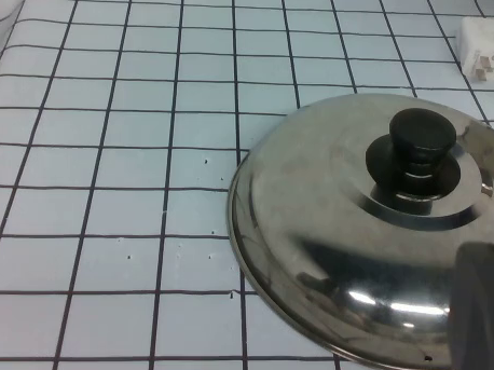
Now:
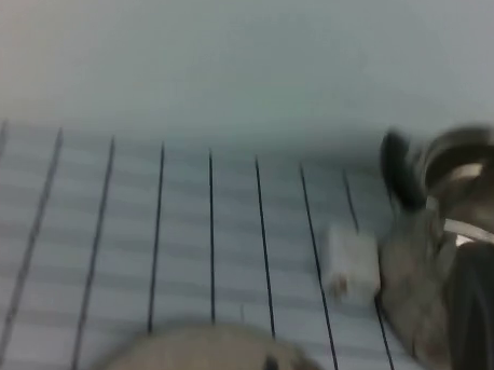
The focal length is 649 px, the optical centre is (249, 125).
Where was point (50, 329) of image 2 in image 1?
[207, 119]
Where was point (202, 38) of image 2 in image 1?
out of view
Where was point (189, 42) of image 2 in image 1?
out of view
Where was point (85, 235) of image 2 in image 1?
[223, 54]
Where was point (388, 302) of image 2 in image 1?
out of view
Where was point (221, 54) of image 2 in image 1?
out of view
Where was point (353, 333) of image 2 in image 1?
out of view
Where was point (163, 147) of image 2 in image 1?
out of view
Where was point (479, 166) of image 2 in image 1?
out of view
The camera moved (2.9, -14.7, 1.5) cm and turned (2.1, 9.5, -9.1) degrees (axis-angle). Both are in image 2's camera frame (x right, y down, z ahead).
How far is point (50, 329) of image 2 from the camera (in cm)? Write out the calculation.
In image 1: (207, 119)
Lens distortion: small
With the camera's turn undone = (207, 119) rotated by (-2.1, -9.5, 9.1) degrees = (97, 127)
Disparity in y = 127 - 329 = -202 px
Pixels from centre = 127 - 125 = 2 px
Depth = (focal length * move down - pixels from centre * move ahead) / disparity = (649 * (-14.7) - 2 * 1.5) / (-202) = (-9540.3 - 3) / (-202) = -9543.3 / (-202) = 47.2 cm
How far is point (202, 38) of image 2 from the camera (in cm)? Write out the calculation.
In image 1: out of view, so can't triangulate
Depth ≈ 60.4 cm
